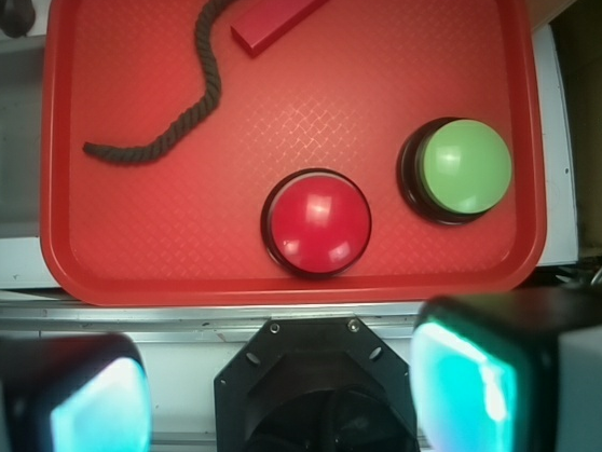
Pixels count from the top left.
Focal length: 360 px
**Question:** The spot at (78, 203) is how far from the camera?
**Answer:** Around 28.2 cm.

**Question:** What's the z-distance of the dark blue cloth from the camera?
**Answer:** The camera can't see the dark blue cloth from here.

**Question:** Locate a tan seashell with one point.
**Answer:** I'd need a view that shows the tan seashell, and this one doesn't.

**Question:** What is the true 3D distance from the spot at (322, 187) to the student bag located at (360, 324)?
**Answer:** I don't see the student bag anywhere in the frame.

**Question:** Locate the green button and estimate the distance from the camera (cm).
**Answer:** (463, 165), 26.8 cm

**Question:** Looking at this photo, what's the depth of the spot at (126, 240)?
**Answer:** Somewhere near 28.4 cm.

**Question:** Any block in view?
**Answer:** Yes.

